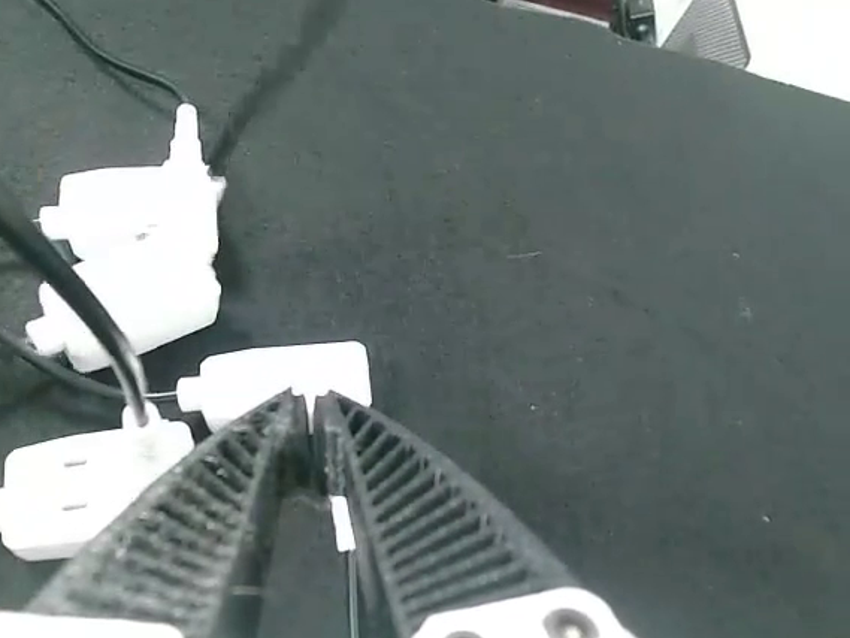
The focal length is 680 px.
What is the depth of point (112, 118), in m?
0.272
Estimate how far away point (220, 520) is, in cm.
9.7
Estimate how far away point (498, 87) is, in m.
0.316
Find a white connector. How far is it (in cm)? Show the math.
Pixel: (233, 383)
Endpoints: (178, 394), (368, 373)
Size in the image = sqrt((368 - 178)**2 + (394 - 373)**2) = 191 px
Real size ~ 5.5 cm
Distance = focal length * real size / size in the image = 680 * 5.5 / 191 = 19.6 cm
